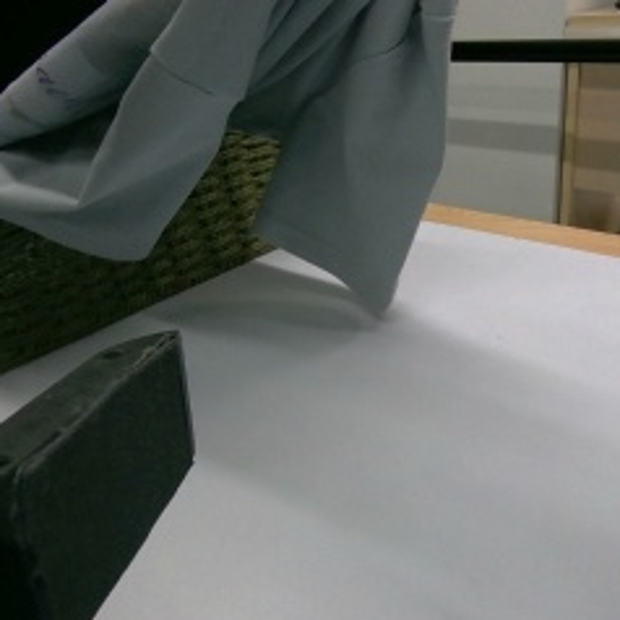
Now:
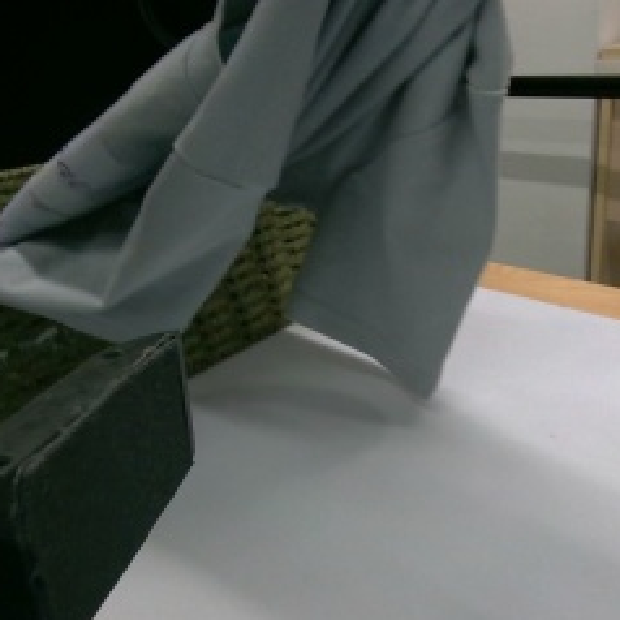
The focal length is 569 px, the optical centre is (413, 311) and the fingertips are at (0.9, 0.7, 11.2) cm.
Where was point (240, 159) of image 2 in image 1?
[212, 66]
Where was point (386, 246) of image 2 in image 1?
[346, 165]
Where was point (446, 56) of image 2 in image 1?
out of view
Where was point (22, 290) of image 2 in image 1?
out of view
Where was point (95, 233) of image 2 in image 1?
[69, 145]
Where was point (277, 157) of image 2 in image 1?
[245, 69]
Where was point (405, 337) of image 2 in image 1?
[362, 253]
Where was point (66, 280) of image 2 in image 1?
[42, 184]
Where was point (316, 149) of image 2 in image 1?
[281, 76]
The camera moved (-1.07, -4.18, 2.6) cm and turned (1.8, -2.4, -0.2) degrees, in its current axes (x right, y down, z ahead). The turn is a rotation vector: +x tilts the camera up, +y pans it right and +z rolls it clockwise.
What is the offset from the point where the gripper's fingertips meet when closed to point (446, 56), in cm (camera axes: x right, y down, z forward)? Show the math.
Match in image 1: out of view, so can't triangulate
Depth ≈ 23.9 cm
Right of the camera = (x - centre x) · depth / focal length = (446 - 413) · 23.9 / 569 = 1.4 cm
Down from the camera = (y - centre y) · depth / focal length = (56 - 311) · 23.9 / 569 = -10.7 cm
From the fingertips = (right, down, depth) - fingertips = (1.4, -10.7, 23.9) - (0.9, 0.7, 11.2) = (0.5, -11.4, 12.7) cm
Between the fingers? no
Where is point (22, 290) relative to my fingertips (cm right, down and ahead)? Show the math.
Match in image 1: out of view, so can't triangulate
Depth ≈ 26.8 cm
Right of the camera ≈ -18.6 cm
Down from the camera ≈ -1.0 cm
From the fingertips = (right, down, depth) - fingertips = (-18.6, -1.0, 26.8) - (0.9, 0.7, 11.2) = (-19.5, -1.7, 15.6) cm
Between the fingers? no
